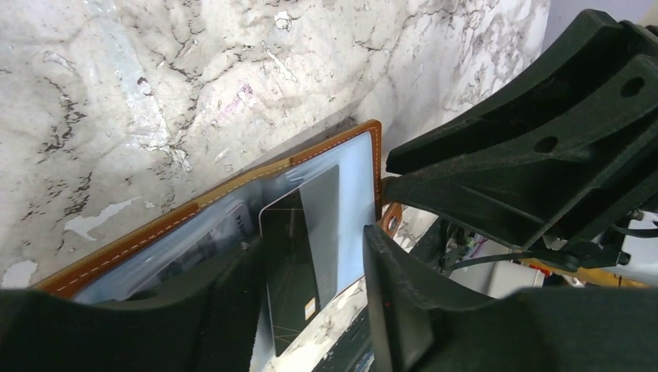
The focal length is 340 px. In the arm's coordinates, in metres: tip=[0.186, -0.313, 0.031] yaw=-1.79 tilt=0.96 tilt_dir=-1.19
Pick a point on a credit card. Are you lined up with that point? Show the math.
Credit card: pixel (299, 256)
Going straight down, the gripper lands at: (299, 224)
Gap right in the image ≈ -0.001 m
Gap up in the image ≈ -0.017 m
Image right, in the arm's axes = (cos(yaw), sin(yaw)) = (cos(-1.79), sin(-1.79)) = (-0.217, -0.976)
Image up, in the arm's axes = (-sin(yaw), cos(yaw)) = (0.976, -0.217)
Move = gap right × image right + gap up × image up = -0.001 × (-0.217, -0.976) + (-0.017) × (0.976, -0.217) = (-0.016, 0.005) m
New position = tip + move = (0.186, -0.313) + (-0.016, 0.005) = (0.170, -0.308) m
Distance to move = √((-0.016)² + 0.005²) = 0.017 m
Lined up (within 0.02 m)? 0.017 < 0.02, so yes
